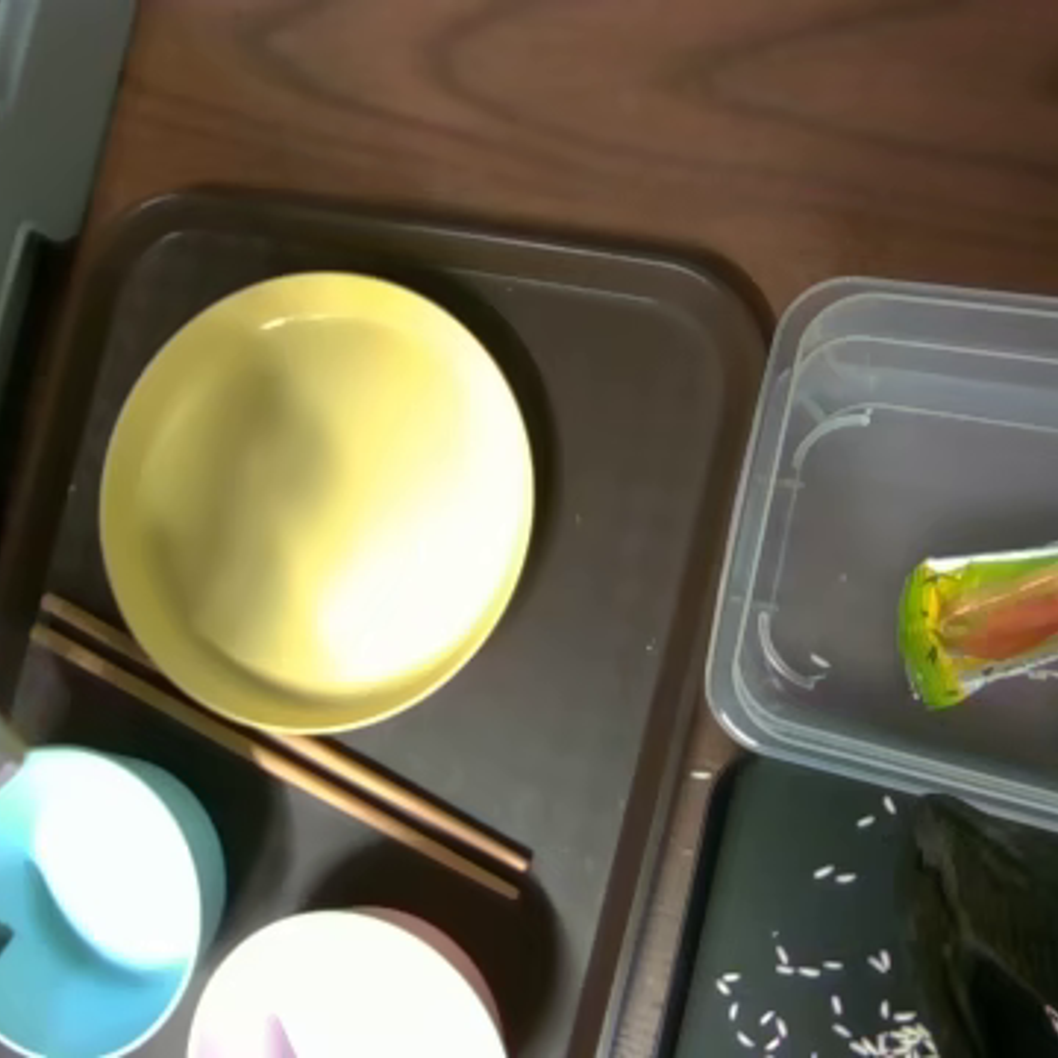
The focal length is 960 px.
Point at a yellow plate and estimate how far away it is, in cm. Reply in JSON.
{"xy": [315, 524], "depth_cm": 40.0}
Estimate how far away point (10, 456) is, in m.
0.445
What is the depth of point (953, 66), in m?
0.355
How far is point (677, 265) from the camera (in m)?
0.371
